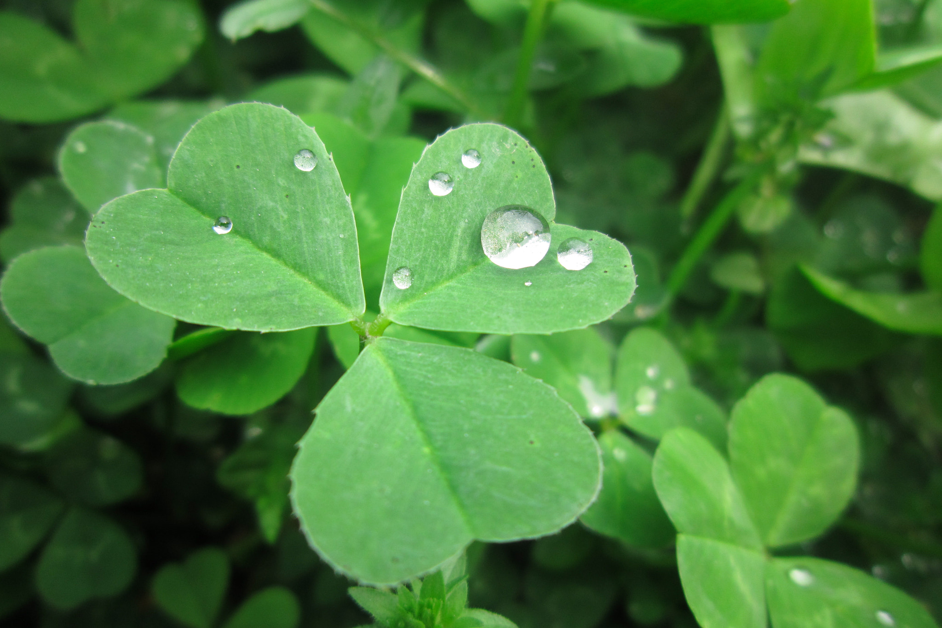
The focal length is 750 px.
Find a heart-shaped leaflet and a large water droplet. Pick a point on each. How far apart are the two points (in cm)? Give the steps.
Heart-shaped leaflet: at (238, 229), depth: about 4.7 cm
Large water droplet: at (514, 236), depth: about 4.6 cm
Gap in the image plane: about 1.7 cm
Depth gap = 4.7 - 4.6 = 0.1 cm
Total distance = sqrt(gap in the image plane^2 + depth gap^2) = sqrt(1.7^2 + 0.1^2) = 1.7 cm
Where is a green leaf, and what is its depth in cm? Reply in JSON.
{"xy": [435, 459], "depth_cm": 4.1}
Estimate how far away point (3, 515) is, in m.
0.068
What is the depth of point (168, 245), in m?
0.044
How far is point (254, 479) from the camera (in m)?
0.063
